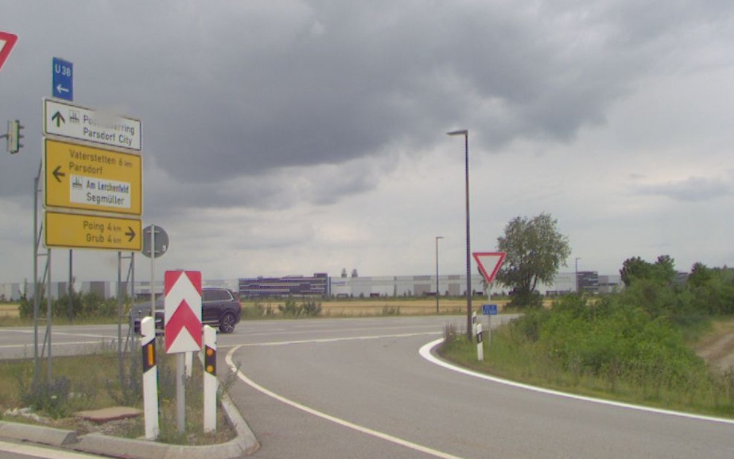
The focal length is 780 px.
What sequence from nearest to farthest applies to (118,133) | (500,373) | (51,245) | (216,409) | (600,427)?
(216,409) < (600,427) < (51,245) < (118,133) < (500,373)

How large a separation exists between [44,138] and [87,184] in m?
1.20

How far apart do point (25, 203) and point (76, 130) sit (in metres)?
1.46

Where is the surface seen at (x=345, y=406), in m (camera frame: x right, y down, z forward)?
(-0.30, 2.27, 10.30)

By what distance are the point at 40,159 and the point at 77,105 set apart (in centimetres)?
113

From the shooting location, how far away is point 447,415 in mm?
9826

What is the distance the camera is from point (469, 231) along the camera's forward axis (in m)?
26.9

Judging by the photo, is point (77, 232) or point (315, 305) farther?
point (315, 305)

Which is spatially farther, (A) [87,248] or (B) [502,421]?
(A) [87,248]

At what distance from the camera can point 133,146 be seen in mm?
13595

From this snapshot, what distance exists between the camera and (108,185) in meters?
13.0

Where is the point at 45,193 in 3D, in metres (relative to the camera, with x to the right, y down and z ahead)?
(-5.08, -0.55, 11.99)

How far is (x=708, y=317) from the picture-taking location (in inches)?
2819

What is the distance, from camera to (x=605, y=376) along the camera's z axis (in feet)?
51.3

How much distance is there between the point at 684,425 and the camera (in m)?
10.3

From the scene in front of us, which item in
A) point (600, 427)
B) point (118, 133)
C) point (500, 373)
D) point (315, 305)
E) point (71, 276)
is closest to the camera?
point (600, 427)

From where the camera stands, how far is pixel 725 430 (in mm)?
9811

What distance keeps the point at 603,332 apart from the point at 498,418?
10.8 m

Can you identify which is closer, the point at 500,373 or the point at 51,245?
the point at 51,245

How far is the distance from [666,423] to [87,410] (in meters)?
7.25

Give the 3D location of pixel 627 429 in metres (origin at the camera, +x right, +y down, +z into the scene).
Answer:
(3.06, 2.27, 9.40)

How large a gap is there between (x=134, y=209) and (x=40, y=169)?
1.87 meters

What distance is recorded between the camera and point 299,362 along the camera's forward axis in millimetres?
18235
